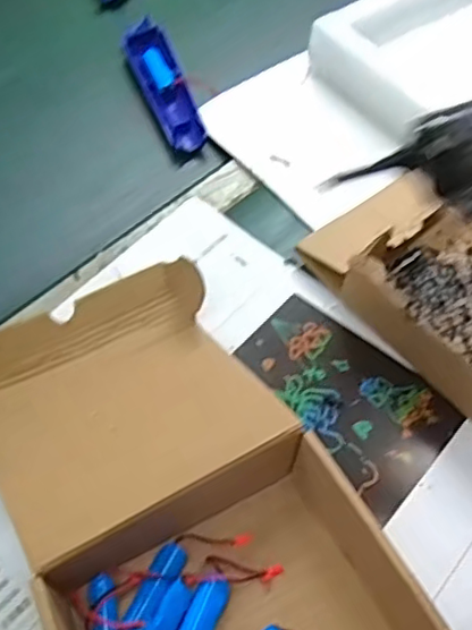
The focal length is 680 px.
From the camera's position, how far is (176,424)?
40.1 cm

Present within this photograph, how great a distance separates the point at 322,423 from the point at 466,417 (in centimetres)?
9.2

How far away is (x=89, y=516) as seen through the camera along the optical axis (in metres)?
0.35

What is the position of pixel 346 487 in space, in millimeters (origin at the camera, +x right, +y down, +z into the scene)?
(58, 91, 351)

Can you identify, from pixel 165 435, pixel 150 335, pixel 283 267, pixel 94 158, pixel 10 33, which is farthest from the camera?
pixel 10 33

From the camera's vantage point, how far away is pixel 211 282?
49.2 cm

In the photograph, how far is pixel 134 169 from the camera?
0.58 metres

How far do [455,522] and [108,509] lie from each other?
204 mm

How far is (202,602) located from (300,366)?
0.17 meters

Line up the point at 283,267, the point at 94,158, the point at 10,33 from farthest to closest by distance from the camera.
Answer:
1. the point at 10,33
2. the point at 94,158
3. the point at 283,267

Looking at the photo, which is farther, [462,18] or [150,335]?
[462,18]

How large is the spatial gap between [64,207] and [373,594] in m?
0.37

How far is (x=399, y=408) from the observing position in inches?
17.38

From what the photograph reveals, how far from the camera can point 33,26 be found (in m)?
0.66

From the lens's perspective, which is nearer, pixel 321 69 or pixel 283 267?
pixel 283 267

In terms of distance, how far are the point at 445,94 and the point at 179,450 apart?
0.43m

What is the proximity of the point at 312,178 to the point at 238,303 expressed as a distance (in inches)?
5.15

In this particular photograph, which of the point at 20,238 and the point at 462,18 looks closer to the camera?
the point at 20,238

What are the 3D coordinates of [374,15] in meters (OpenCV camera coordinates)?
(0.130, -0.280, 0.664)

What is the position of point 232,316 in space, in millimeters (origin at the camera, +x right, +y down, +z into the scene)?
(-3, 1, 477)

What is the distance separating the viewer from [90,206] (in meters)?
0.56

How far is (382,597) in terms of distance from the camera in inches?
14.47

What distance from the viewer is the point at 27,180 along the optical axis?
56.1 centimetres
